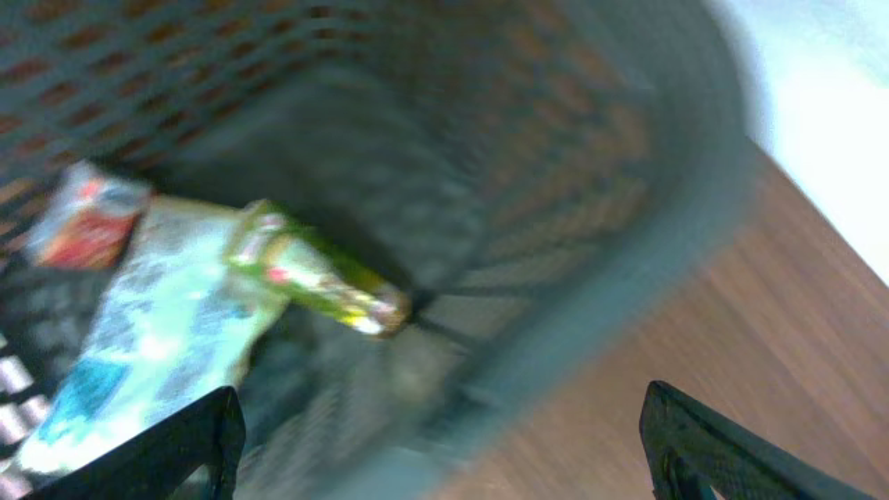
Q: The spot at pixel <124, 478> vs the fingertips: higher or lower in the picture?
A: Lower.
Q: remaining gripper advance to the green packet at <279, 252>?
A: Approximately 0.212 meters.
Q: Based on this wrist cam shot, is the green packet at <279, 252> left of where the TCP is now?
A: Yep.
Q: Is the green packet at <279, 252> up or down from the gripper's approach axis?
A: Down.
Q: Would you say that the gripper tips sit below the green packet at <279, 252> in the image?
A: Yep.
